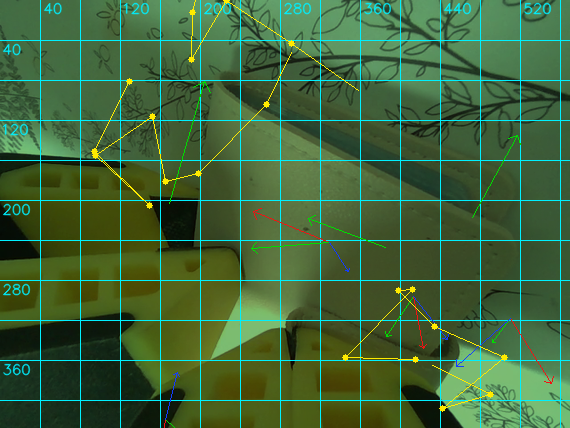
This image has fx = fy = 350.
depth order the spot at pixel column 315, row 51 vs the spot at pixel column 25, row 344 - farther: The spot at pixel column 315, row 51.
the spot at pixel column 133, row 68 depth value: 11.9 centimeters.
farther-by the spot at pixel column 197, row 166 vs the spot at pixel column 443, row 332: 4.5 centimeters.
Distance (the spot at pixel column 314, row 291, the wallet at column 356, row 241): 2.0 centimeters.
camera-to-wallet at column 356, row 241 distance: 7.6 centimeters.
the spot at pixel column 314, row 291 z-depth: 8.8 centimeters.
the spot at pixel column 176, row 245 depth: 12.1 centimeters.
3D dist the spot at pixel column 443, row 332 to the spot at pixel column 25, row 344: 8.2 centimeters.
